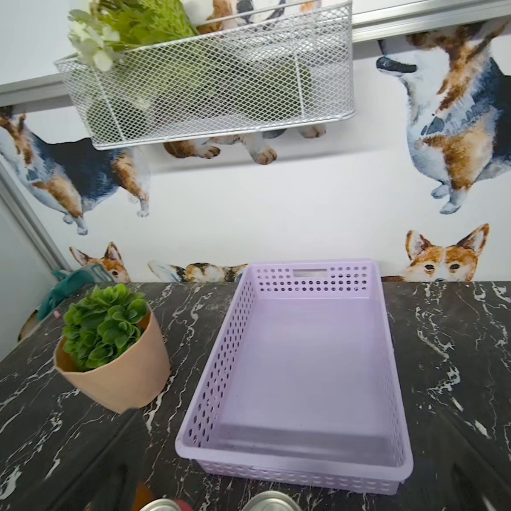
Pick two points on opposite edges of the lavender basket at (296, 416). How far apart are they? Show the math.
Real size ≈ 33.0 cm
Opposite edges: (290, 483), (318, 261)
Size in the image = √((318 - 290)² + (483 - 261)²) = 224 px
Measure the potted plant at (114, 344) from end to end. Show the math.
Real size ≈ 18.1 cm
Opposite edges: (68, 309), (165, 383)
Size in the image = √((165 - 68)² + (383 - 309)²) = 122 px
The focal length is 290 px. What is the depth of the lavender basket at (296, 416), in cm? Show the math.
Distance = focal length · real size / size in the image = 290 · 33.0 / 224 = 42.7 cm
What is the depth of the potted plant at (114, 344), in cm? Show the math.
Distance = focal length · real size / size in the image = 290 · 18.1 / 122 = 43.0 cm
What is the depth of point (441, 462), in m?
0.091
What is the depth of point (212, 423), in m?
0.398
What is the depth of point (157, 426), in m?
0.435
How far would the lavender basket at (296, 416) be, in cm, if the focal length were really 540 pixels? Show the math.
Distance = focal length · real size / size in the image = 540 · 33.0 / 224 = 79.6 cm
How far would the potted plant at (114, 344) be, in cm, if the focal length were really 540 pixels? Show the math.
Distance = focal length · real size / size in the image = 540 · 18.1 / 122 = 80.1 cm
